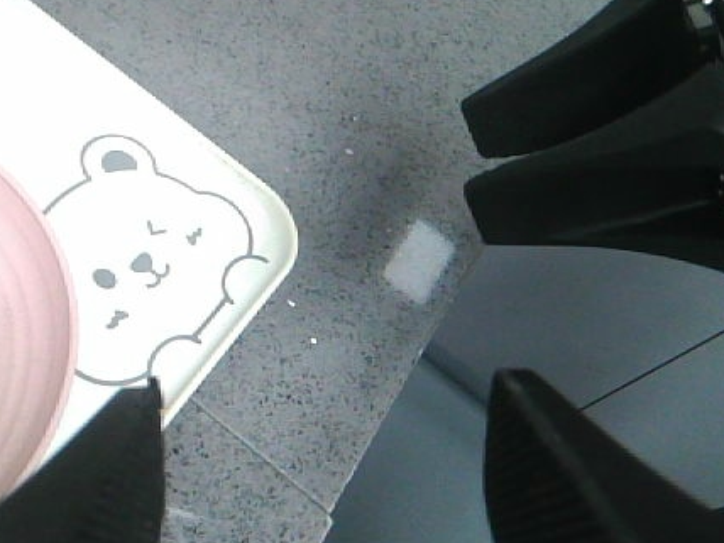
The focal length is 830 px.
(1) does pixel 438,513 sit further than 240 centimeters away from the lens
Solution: no
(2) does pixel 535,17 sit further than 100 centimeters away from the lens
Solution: no
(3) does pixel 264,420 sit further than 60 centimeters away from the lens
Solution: no
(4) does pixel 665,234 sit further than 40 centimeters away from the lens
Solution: no
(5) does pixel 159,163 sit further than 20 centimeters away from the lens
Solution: yes
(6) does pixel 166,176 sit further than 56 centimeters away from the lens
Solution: no
